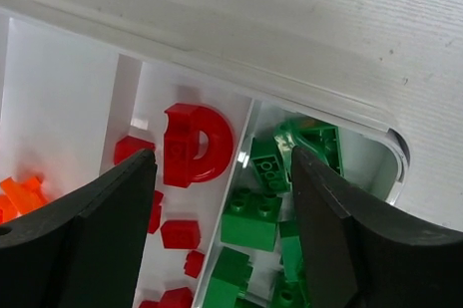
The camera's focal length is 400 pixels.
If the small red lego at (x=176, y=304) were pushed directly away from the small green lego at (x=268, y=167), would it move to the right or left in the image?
Left

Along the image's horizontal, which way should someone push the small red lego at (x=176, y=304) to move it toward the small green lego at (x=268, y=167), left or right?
Right

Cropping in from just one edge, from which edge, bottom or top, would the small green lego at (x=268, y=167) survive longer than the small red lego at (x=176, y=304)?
Bottom

